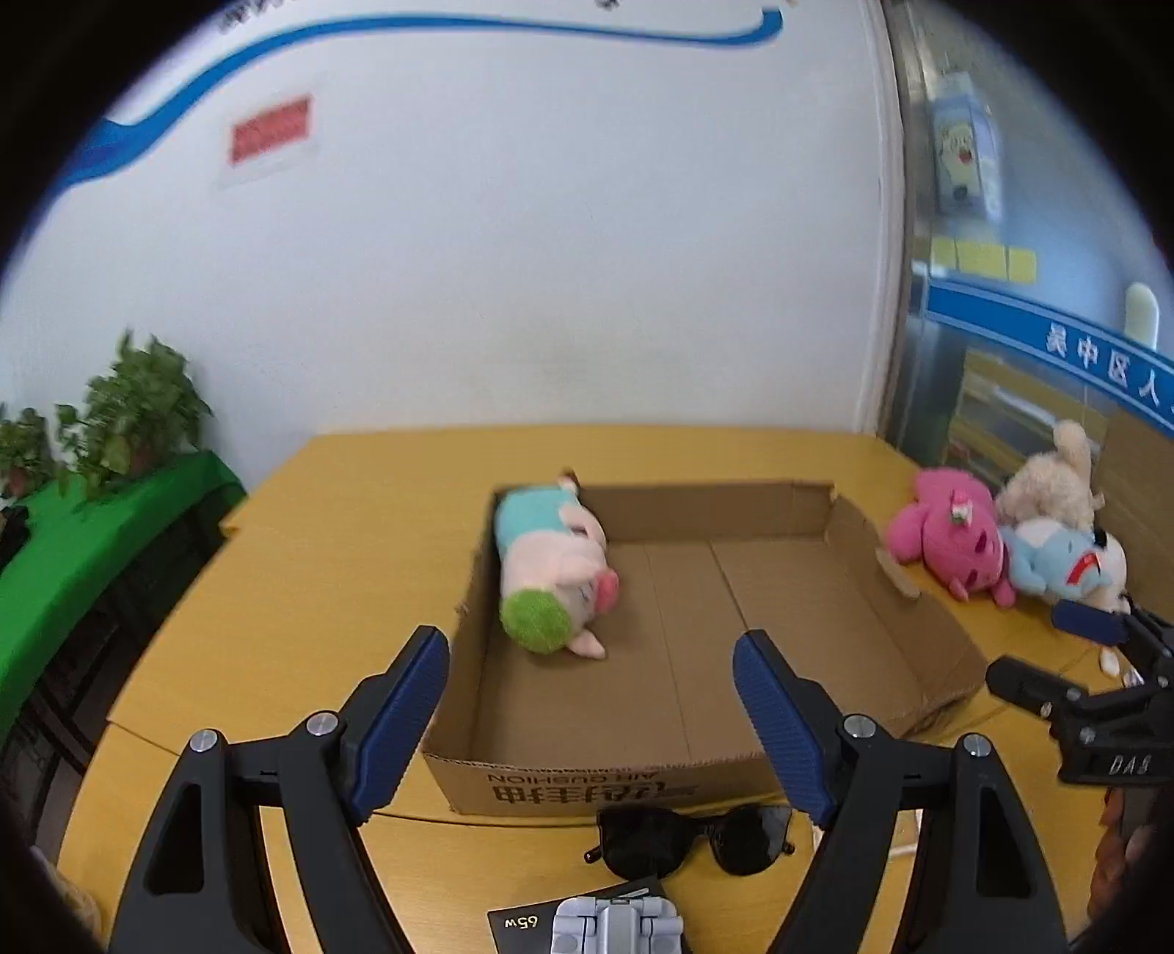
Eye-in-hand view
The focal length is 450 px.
Question: Which one's nearer, the plush pig or the pink plush? Answer in a sentence.
Answer: Between the plush pig and the pink plush, the one closer to the camera is the plush pig.

Question: Which one's nearer, the shallow cardboard box or the yellow table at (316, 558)? Answer in a sentence.
Answer: Between the shallow cardboard box and the yellow table, the one closer to the camera is the shallow cardboard box.

Question: How wide is the plush pig, so I know how far to open the claw? Answer in a sentence.
Answer: The width across the plush pig works out to 9.4 centimeters.

